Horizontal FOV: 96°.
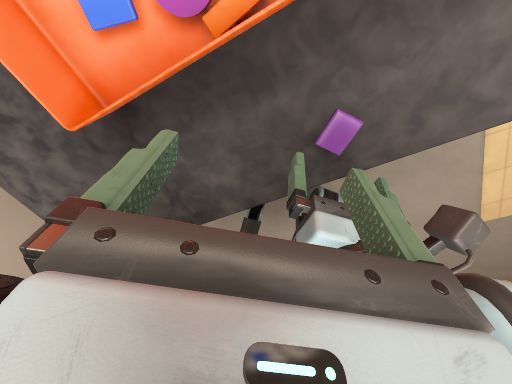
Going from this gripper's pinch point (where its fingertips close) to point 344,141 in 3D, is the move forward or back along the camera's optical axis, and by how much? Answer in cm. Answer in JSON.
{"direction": "forward", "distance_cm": 21.1}

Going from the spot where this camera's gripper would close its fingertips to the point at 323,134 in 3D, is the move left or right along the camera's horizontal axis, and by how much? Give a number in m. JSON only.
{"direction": "right", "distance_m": 0.099}

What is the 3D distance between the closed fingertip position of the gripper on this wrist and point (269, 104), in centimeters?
22.7

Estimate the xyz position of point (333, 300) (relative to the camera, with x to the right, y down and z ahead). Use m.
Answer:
(0.019, 0.026, 0.056)

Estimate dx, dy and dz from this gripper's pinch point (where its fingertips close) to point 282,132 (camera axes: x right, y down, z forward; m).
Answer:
(0.037, -0.077, 0.220)

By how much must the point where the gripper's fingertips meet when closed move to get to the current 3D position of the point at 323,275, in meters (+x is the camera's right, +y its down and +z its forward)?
(0.012, 0.041, -0.090)

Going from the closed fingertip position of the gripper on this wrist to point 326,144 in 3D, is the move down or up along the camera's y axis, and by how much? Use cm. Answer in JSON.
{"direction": "up", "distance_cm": 5.7}

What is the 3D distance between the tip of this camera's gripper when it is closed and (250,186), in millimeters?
287

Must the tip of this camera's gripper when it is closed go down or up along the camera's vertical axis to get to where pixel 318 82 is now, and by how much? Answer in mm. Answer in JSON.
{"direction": "up", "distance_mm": 135}

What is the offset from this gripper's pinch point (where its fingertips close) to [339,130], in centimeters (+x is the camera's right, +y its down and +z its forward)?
(12.2, -7.5, 20.1)

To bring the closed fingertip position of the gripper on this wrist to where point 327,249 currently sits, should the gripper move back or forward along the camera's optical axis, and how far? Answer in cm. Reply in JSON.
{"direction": "back", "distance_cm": 8.3}

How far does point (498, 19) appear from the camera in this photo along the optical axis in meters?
0.272

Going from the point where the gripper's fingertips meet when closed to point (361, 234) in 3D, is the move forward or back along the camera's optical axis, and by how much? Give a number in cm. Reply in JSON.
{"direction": "back", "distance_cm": 2.6}

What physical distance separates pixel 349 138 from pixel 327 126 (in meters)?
0.041

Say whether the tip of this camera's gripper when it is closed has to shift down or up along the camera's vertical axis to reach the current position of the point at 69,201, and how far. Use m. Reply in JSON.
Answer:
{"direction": "down", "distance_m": 0.022}

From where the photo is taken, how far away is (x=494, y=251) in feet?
4.860

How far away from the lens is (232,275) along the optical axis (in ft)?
0.182

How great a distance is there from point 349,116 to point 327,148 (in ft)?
0.185

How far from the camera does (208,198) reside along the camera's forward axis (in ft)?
1.519

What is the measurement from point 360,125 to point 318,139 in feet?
0.206
